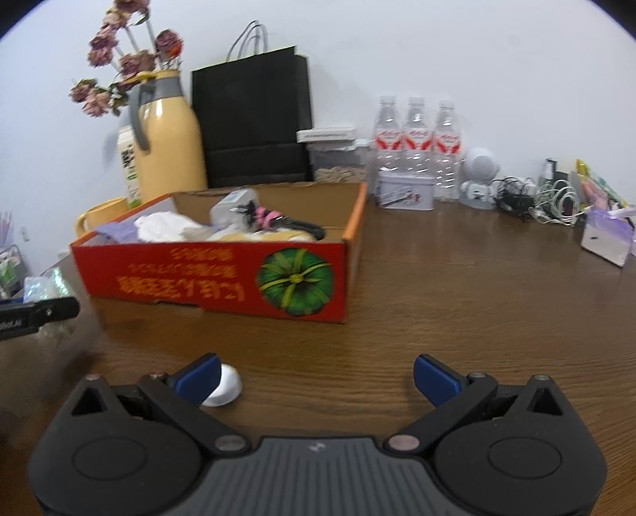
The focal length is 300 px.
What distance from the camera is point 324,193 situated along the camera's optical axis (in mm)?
400

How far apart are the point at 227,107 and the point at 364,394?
59.0 centimetres

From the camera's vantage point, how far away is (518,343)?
19.6cm

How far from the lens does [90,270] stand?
0.266 metres

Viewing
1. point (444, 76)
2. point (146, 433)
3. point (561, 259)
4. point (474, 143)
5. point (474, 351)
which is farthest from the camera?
point (474, 143)

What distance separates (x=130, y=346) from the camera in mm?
214

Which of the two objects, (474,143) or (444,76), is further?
(474,143)

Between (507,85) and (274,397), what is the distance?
29.15 inches

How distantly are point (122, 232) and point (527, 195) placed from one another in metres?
0.712

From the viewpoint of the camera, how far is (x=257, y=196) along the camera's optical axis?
16.47 inches

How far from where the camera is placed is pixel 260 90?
47.5 centimetres

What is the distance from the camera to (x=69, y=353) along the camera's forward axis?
201mm

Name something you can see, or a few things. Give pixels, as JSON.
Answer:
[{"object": "small silver cap", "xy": [224, 390]}]

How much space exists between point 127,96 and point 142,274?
0.578 meters

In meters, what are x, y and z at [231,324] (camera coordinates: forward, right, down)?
(0.238, -0.073, 0.032)

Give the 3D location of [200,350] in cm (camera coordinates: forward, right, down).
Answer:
(21.1, -9.1, 4.9)

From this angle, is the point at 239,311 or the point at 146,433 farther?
the point at 239,311

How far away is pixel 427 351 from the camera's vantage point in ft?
0.662
